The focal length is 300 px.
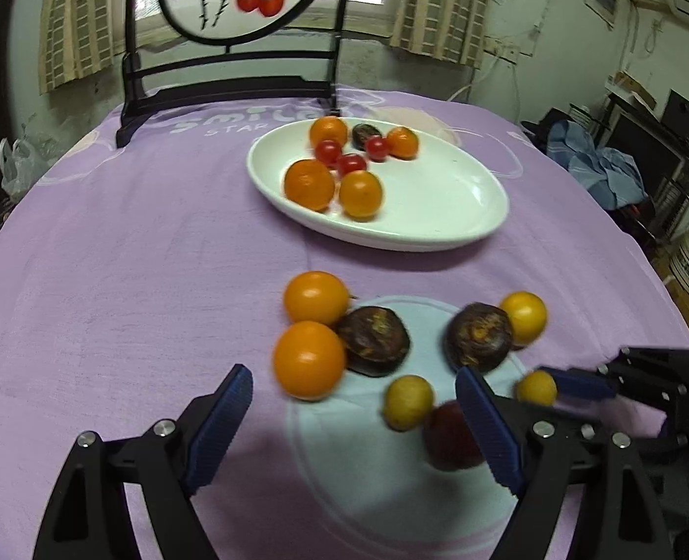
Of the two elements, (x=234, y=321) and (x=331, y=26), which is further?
(x=331, y=26)

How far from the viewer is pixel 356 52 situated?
84.3cm

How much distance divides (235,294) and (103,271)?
0.382 ft

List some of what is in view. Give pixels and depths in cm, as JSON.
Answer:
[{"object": "white oval plate", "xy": [452, 215], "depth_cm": 26.8}, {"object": "yellow fruit", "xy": [525, 316], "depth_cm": 16.4}, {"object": "dark red plum", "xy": [444, 439], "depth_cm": 11.8}]

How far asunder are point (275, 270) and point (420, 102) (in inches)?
19.41

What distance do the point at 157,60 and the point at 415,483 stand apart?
1.24 m

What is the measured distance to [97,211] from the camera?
218mm

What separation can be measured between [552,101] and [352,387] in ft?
5.13

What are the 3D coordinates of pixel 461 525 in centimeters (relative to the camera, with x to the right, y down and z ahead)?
(5.7, 12.1, 10.5)

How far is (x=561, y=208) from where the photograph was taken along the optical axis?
325mm

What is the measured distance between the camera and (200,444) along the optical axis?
0.220ft

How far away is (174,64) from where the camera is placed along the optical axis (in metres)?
0.32

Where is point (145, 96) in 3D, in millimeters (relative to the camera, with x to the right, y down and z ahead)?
(-344, -318, 366)

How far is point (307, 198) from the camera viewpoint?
221 millimetres

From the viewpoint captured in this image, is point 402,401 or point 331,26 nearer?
point 402,401

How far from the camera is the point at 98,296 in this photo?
0.16m

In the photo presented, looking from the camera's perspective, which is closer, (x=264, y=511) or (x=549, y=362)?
(x=264, y=511)

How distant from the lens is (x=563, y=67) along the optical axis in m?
0.85
